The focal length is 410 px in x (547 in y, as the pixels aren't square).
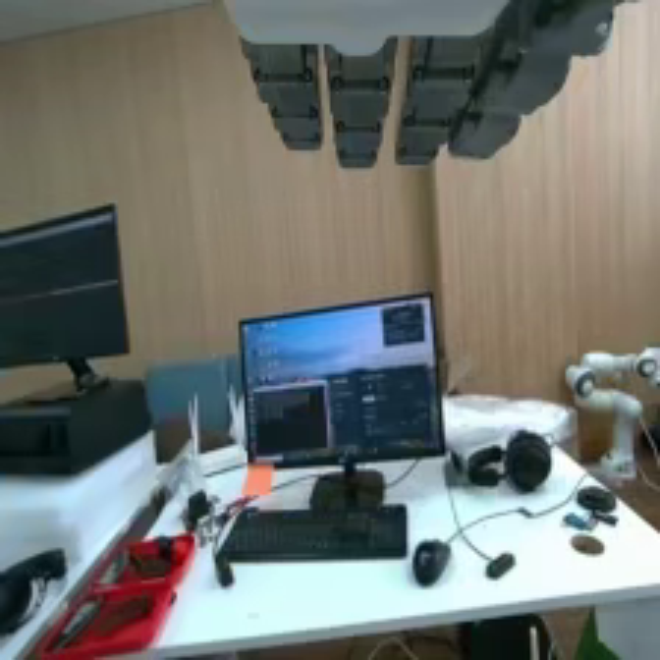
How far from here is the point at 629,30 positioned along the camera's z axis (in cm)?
254.5

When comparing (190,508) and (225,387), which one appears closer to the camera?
(190,508)

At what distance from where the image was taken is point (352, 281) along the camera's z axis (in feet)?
9.410

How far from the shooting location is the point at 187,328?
9.551 feet

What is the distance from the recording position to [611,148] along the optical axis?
101.57 inches

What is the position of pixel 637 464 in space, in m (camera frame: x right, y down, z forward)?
(2.068, 0.695, 2.726)

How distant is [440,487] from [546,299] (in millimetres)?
1917

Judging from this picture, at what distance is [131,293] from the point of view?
290.3 centimetres

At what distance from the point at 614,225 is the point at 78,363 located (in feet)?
9.908

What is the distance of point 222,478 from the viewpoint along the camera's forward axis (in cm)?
133.9

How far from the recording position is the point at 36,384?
2.942 meters

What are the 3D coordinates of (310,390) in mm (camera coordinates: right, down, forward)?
(-65, 129, 1122)

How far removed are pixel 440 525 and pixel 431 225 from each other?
2105mm

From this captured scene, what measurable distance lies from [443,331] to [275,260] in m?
1.210

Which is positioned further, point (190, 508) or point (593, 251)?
point (593, 251)

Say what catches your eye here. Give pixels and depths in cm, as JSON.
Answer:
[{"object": "keyboard", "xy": [316, 534], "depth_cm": 96.3}, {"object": "mouse", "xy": [431, 561], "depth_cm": 80.3}, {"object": "monitor", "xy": [343, 384], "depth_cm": 110.6}, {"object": "desk", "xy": [352, 605], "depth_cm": 77.6}]

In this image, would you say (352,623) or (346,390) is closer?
(352,623)

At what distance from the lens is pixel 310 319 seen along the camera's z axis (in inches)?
44.27
